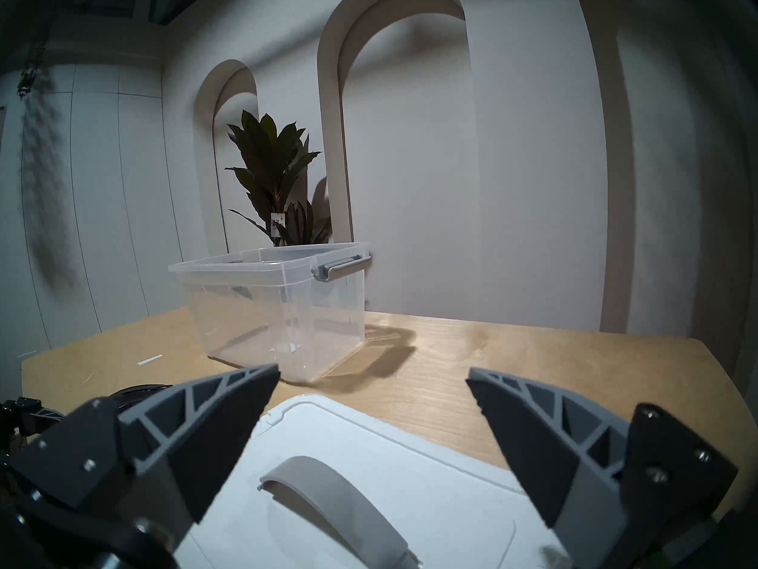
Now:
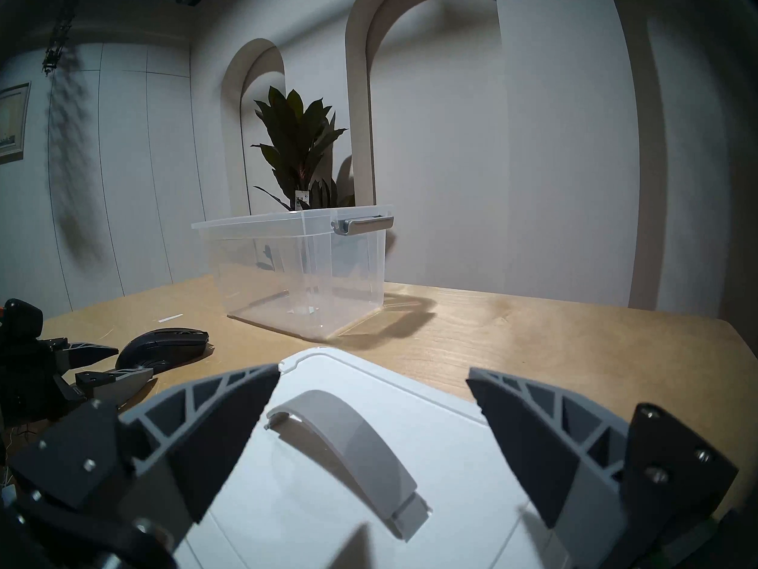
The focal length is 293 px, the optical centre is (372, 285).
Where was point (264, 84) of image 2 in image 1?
[236, 106]
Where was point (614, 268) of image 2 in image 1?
[586, 280]
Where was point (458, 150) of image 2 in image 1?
[430, 170]
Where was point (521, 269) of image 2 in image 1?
[496, 284]
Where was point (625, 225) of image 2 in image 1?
[595, 238]
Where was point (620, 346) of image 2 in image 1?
[592, 376]
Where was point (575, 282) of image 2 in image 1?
[549, 294]
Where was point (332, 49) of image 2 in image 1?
[304, 71]
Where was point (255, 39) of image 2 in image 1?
[227, 59]
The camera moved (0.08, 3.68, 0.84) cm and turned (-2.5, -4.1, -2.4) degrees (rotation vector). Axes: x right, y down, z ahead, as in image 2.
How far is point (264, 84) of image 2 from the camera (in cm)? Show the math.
In image 1: (236, 106)
Lens distortion: too large to triangulate
Depth ≈ 208.2 cm
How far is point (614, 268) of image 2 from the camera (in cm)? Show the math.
In image 1: (586, 280)
Lens distortion: too large to triangulate
Depth ≈ 104.8 cm
